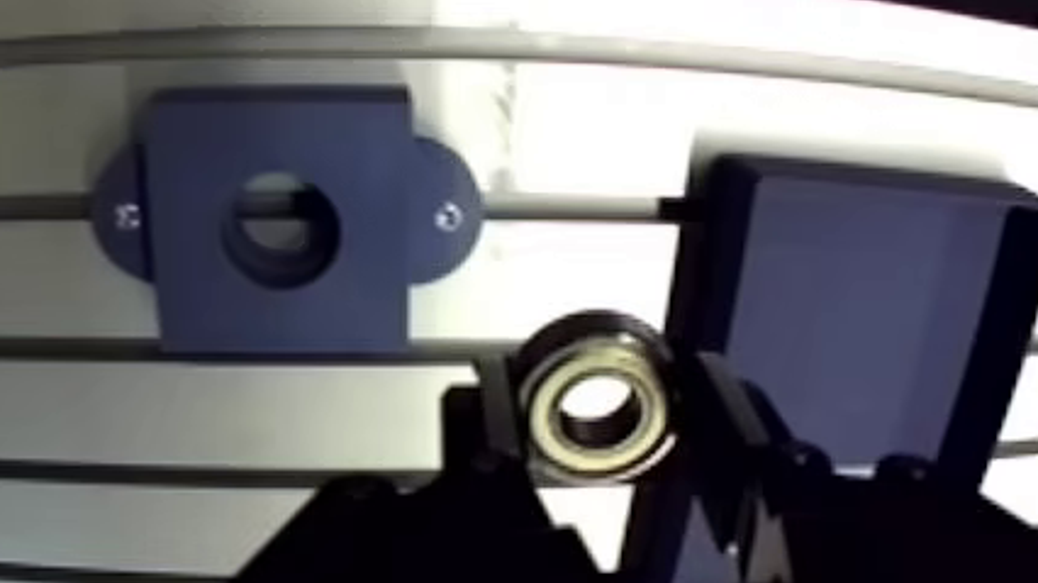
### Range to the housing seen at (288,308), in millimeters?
270 millimeters.

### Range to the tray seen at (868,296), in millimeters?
303 millimeters.

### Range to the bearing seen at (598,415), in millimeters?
187 millimeters.

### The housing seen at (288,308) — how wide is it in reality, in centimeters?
7.8 centimeters.

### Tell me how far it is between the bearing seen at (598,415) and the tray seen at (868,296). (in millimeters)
168 millimeters.

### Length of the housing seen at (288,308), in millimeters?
118 millimeters.

